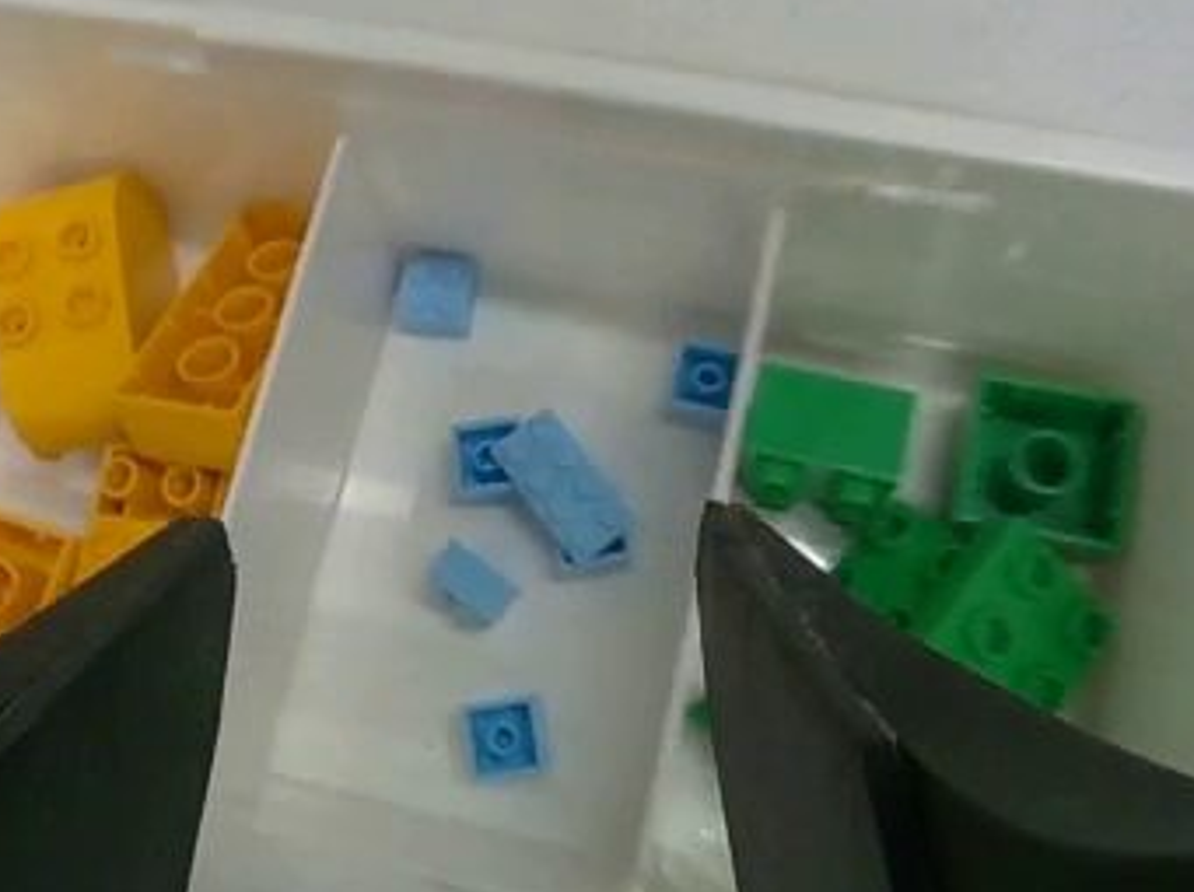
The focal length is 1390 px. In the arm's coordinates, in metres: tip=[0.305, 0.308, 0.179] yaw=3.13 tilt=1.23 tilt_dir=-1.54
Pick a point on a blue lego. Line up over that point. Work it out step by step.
Blue lego: pixel (498, 729)
Where the gripper would land: (589, 705)
Gap right in the picture ≈ -0.018 m
Gap up in the picture ≈ -0.005 m
Picture right, in the arm's axes = (cos(yaw), sin(yaw)) = (cos(3.13), sin(3.13)) = (-1.000, 0.012)
Picture up, in the arm's axes = (-sin(yaw), cos(yaw)) = (-0.012, -1.000)
Move = gap right × picture right + gap up × picture up = -0.018 × (-1.000, 0.012) + (-0.005) × (-0.012, -1.000) = (0.018, 0.005) m
Goal = tip + move = (0.305, 0.308) + (0.018, 0.005) = (0.323, 0.313) m
Length of the move = √(0.018² + 0.005²) = 0.019 m
Lined up before the move (within 0.02 m)? 0.019 < 0.02, so yes
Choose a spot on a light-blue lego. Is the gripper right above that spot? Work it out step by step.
Light-blue lego: pixel (477, 589)
Where the gripper would land: (589, 705)
Gap right in the picture ≈ -0.020 m
Gap up in the picture ≈ 0.023 m
Picture right, in the arm's axes = (cos(yaw), sin(yaw)) = (cos(3.13), sin(3.13)) = (-1.000, 0.012)
Picture up, in the arm's axes = (-sin(yaw), cos(yaw)) = (-0.012, -1.000)
Move = gap right × picture right + gap up × picture up = -0.020 × (-1.000, 0.012) + 0.023 × (-0.012, -1.000) = (0.020, -0.023) m
Goal = tip + move = (0.305, 0.308) + (0.020, -0.023) = (0.325, 0.285) m
Length of the move = √(0.020² + (-0.023)²) = 0.030 m
Lined up (within 0.02 m)? 0.030 ≥ 0.02, so no
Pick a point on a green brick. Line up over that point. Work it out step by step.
Green brick: pixel (1052, 456)
Where the gripper would land: (589, 705)
Gap right in the picture ≈ 0.097 m
Gap up in the picture ≈ 0.044 m
Picture right, in the arm's axes = (cos(yaw), sin(yaw)) = (cos(3.13), sin(3.13)) = (-1.000, 0.012)
Picture up, in the arm's axes = (-sin(yaw), cos(yaw)) = (-0.012, -1.000)
Move = gap right × picture right + gap up × picture up = 0.097 × (-1.000, 0.012) + 0.044 × (-0.012, -1.000) = (-0.098, -0.043) m
Goal = tip + move = (0.305, 0.308) + (-0.098, -0.043) = (0.207, 0.265) m
Length of the move = √((-0.098)² + (-0.043)²) = 0.107 m
Lined up before the move (within 0.02 m)? 0.107 ≥ 0.02, so no
